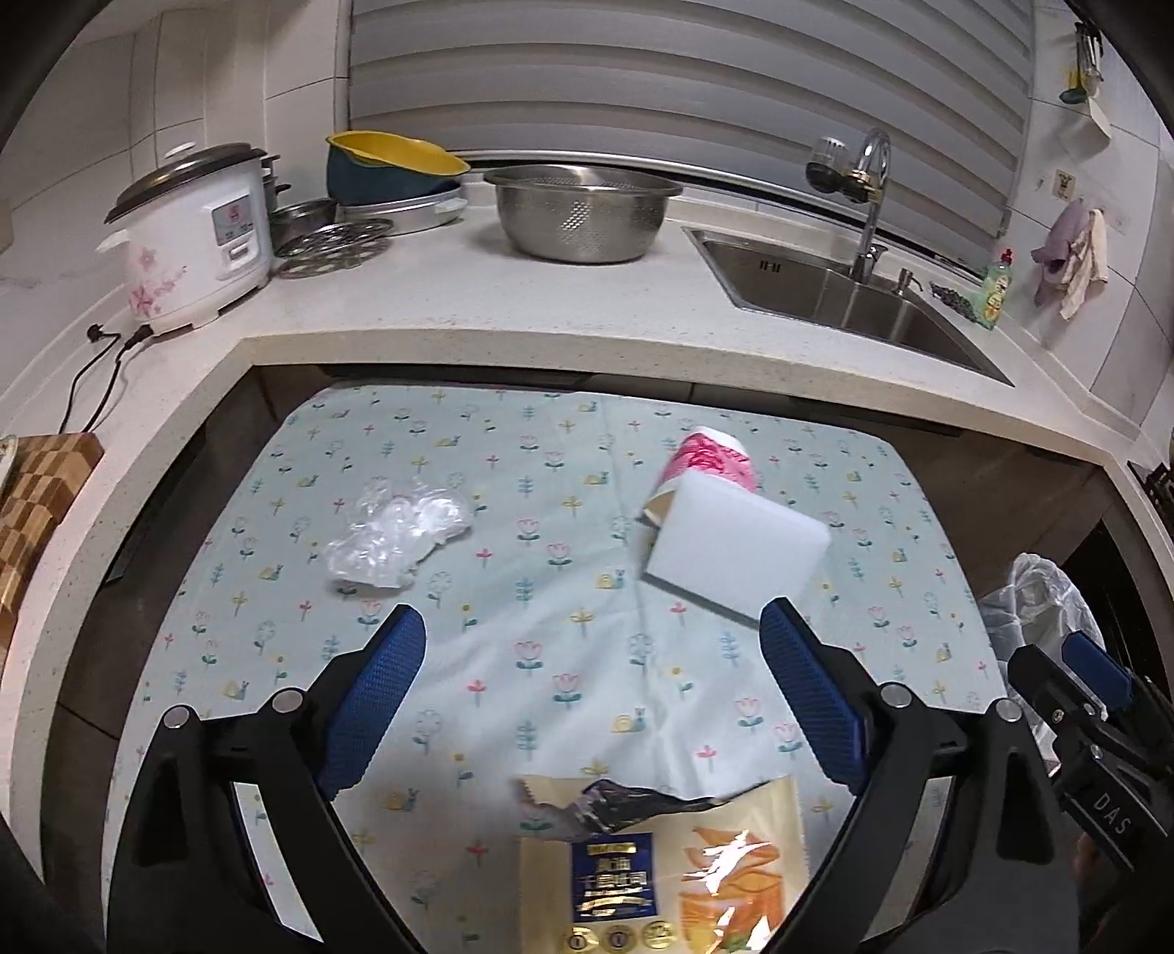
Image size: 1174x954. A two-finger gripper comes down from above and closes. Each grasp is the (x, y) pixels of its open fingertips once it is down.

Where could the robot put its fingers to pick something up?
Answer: [[404, 493], [479, 533]]

